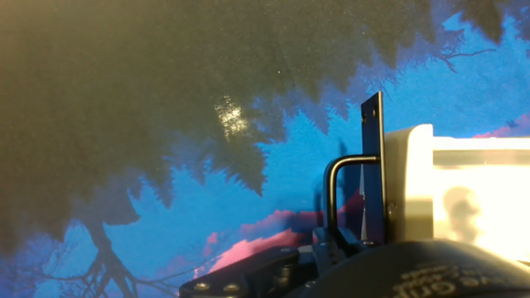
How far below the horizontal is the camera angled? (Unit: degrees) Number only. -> 88
